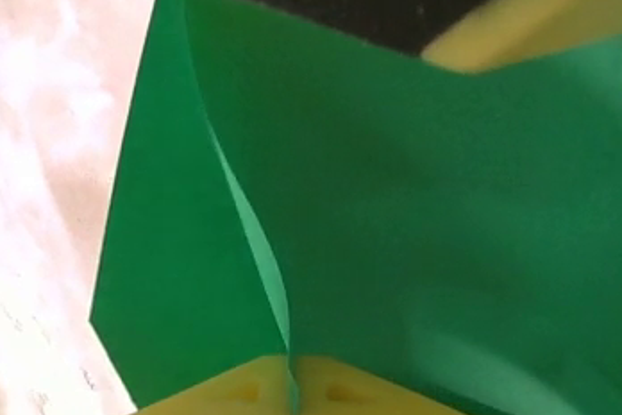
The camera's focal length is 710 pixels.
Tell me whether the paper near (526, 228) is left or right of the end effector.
right
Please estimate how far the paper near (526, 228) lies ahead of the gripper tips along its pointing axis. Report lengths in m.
0.015
